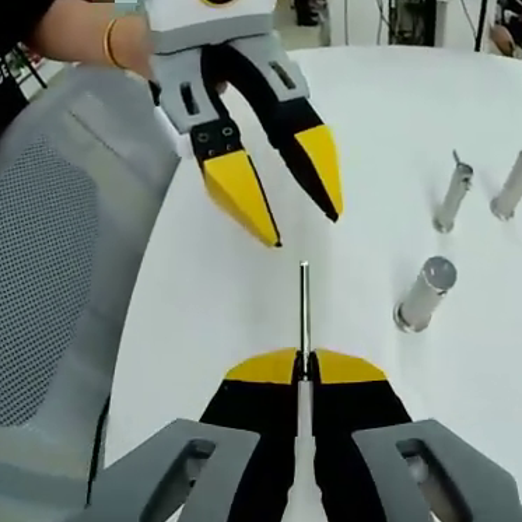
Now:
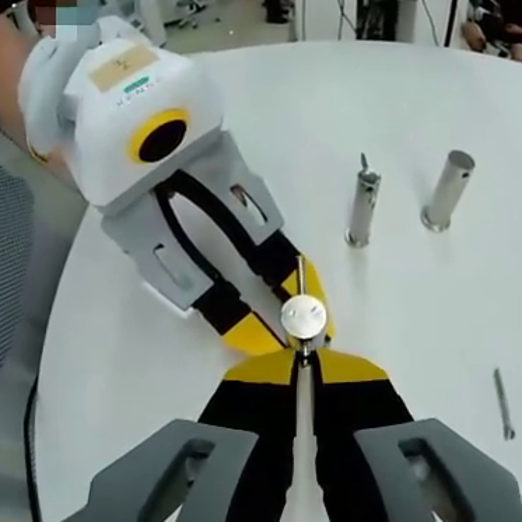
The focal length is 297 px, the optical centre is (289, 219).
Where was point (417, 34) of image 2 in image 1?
[448, 37]
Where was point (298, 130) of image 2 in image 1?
[375, 129]
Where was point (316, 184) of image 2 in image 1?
[401, 177]
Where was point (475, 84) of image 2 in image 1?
[518, 90]
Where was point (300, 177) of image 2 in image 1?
[385, 170]
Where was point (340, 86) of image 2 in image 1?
[404, 89]
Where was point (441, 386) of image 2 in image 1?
[518, 351]
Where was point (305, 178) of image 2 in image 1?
[390, 172]
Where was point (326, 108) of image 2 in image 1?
[396, 109]
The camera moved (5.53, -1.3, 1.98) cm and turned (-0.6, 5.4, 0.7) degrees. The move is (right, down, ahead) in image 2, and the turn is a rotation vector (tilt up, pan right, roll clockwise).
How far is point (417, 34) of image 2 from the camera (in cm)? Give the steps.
In image 1: (448, 37)
Lens distortion: too large to triangulate
Depth ~ 158.4 cm
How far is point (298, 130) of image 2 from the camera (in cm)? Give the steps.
In image 1: (375, 129)
Lens distortion: too large to triangulate
Depth ~ 29.8 cm
